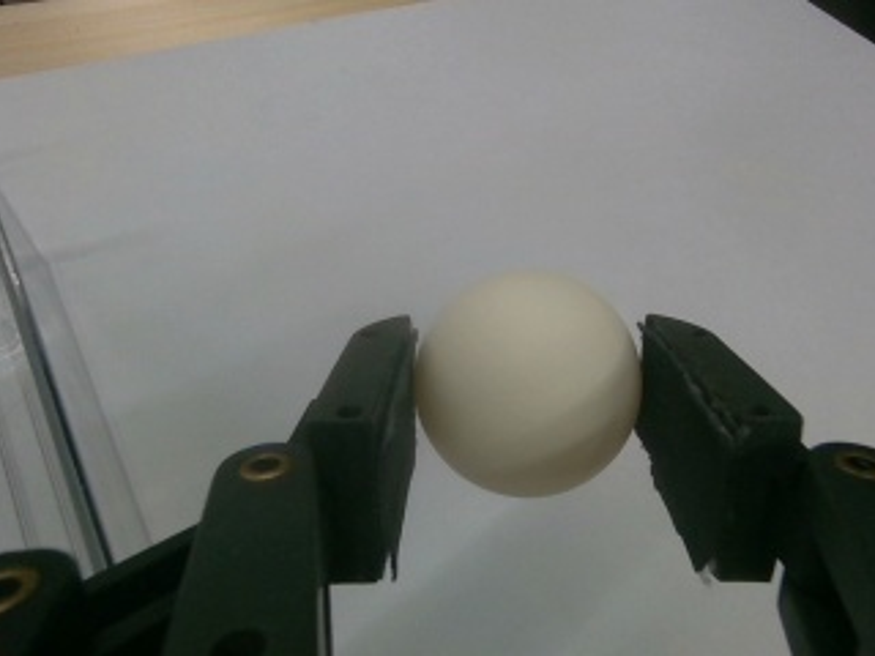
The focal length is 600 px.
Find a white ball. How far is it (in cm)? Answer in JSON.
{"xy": [556, 430], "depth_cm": 8.6}
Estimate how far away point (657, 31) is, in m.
0.410
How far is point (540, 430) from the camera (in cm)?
8.6
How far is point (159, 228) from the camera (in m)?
0.244
